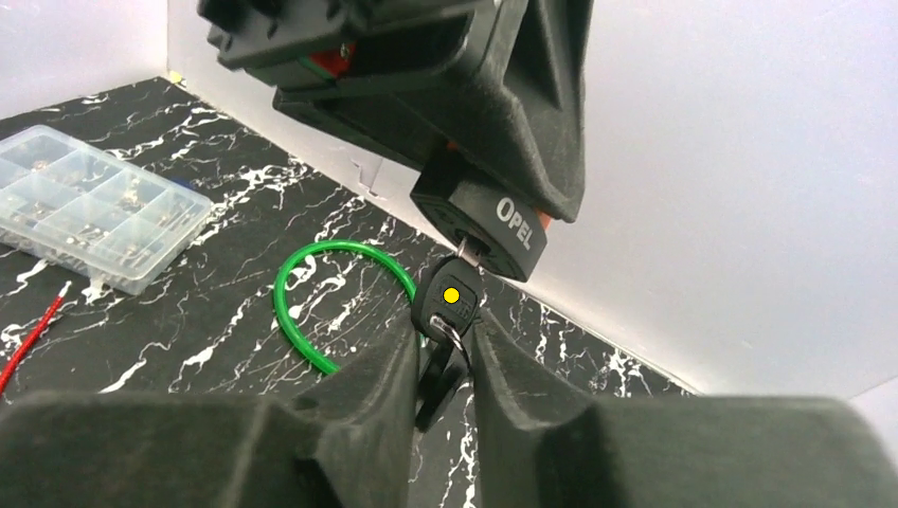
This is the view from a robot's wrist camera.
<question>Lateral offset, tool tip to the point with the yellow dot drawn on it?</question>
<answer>Right: 0.8 cm</answer>
